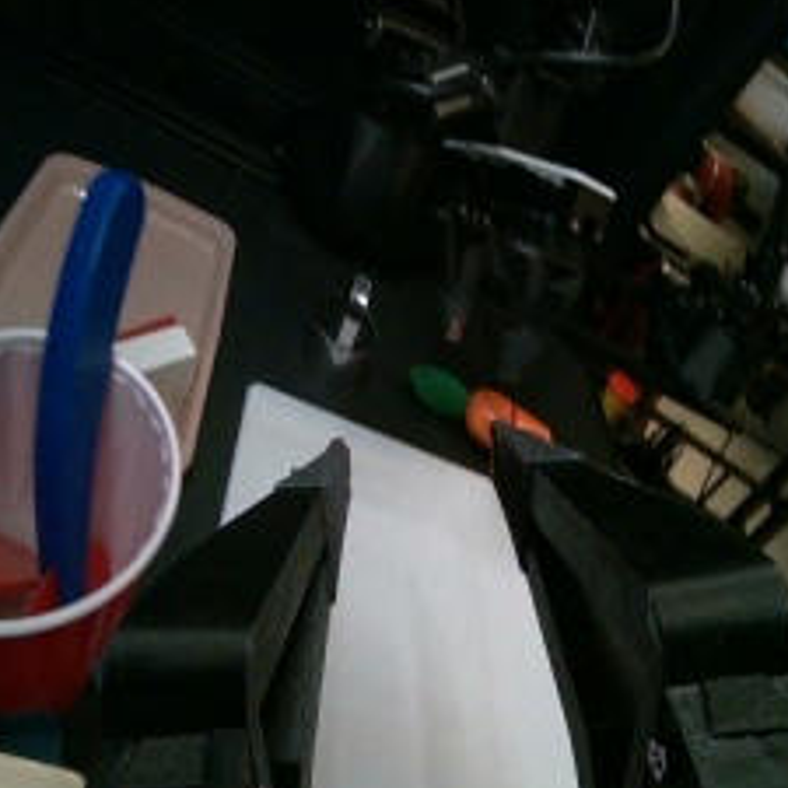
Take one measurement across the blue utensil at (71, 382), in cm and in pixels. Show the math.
Physical size ≈ 2.5 cm
Edges: (38, 377), (107, 388)
Size in the image = √((107 - 38)² + (388 - 377)²) = 70 px
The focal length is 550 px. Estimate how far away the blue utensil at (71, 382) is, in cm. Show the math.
Distance from the camera = focal length × physical size / size in the image = 550 × 2.5 / 70 = 19.6 cm
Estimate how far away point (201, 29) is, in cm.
63.5
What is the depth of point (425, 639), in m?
0.353
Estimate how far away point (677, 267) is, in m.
0.886
